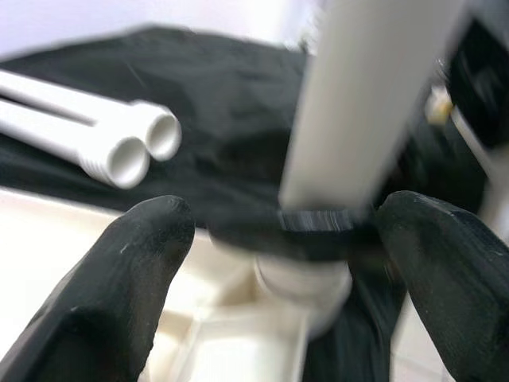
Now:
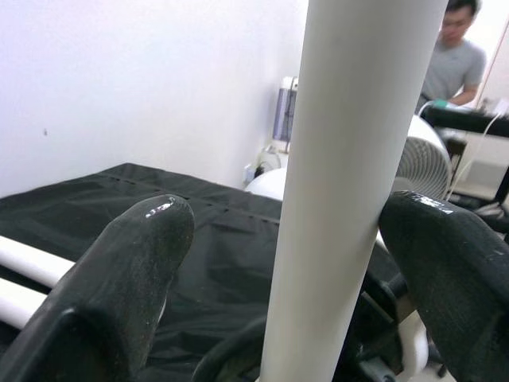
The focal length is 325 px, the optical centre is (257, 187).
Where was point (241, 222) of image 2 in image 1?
[270, 72]
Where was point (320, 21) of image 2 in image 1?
moved
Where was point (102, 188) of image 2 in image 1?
[125, 45]
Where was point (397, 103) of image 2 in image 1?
moved
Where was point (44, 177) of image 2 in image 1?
[62, 30]
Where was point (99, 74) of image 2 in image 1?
out of view
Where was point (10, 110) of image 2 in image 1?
out of view
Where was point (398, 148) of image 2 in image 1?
moved
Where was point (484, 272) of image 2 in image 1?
on the gripper
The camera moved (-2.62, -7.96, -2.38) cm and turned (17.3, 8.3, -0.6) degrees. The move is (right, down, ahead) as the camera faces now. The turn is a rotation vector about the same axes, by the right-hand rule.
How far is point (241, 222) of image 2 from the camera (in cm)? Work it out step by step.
Same point in image 1: (270, 72)
Lens distortion: small
Corrected for the turn = (270, 72) rotated by (-17.3, -8.3, 0.6) degrees = (224, 174)
Shift in y = 174 − 222 = -48 px
Pixels from centre = 174 − 187 = -13 px
Depth = (focal length × move down − pixels from centre × move ahead) / shift = (325 × (-7.96) − (-13) × (-2.38)) / (-48) = (-2587 − 30.94) / (-48) = -2617.94 / (-48) = 54.5 cm
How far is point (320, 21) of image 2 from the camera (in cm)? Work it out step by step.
Same point in image 1: it moved, so can't triangulate
Depth ≈ 7.5 cm
